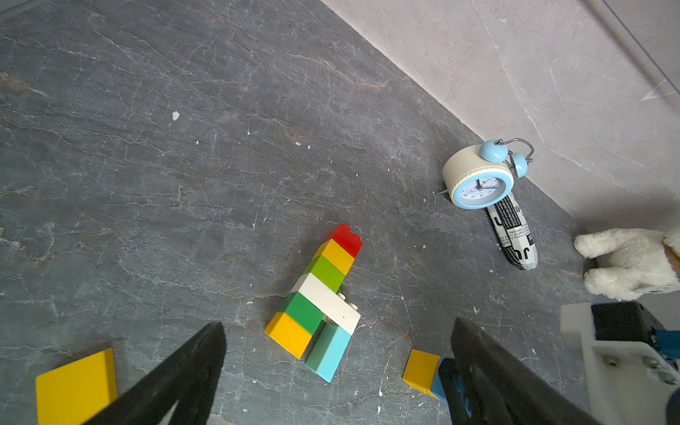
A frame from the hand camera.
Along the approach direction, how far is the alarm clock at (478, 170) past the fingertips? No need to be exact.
24 centimetres
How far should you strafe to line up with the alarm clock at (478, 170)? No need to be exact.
19 centimetres right
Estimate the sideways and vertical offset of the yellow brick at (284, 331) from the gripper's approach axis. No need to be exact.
5 centimetres left and 9 centimetres down
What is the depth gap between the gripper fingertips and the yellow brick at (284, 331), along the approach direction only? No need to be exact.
7 centimetres
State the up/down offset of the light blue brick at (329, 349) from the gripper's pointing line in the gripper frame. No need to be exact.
11 centimetres down
